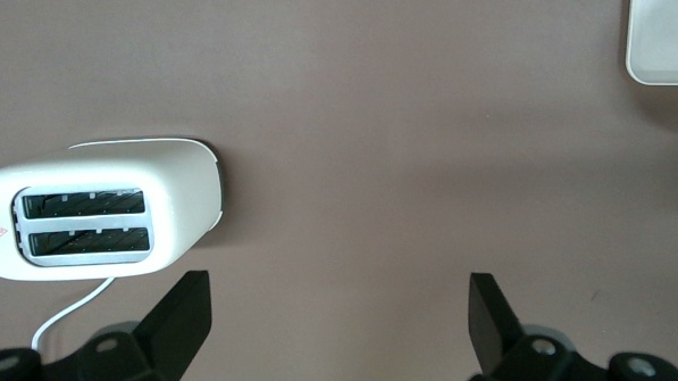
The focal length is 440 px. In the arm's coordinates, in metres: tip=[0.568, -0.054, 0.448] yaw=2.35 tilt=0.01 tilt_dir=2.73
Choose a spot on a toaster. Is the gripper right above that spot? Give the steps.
Toaster: at (108, 206)
Going straight down, the gripper lands at: (358, 149)
Gap right in the image ≈ -0.289 m
Gap up in the image ≈ -0.048 m
Image right, in the arm's axes = (cos(yaw), sin(yaw)) = (cos(2.35), sin(2.35)) = (-0.703, 0.711)
Image up, in the arm's axes = (-sin(yaw), cos(yaw)) = (-0.711, -0.703)
Move = gap right × image right + gap up × image up = -0.289 × (-0.703, 0.711) + (-0.048) × (-0.711, -0.703) = (0.237, -0.172) m
Goal = tip + move = (0.568, -0.054) + (0.237, -0.172) = (0.805, -0.226) m
Distance to move = √(0.237² + (-0.172)²) = 0.293 m
Lined up (within 0.02 m)? 0.293 ≥ 0.02, so no
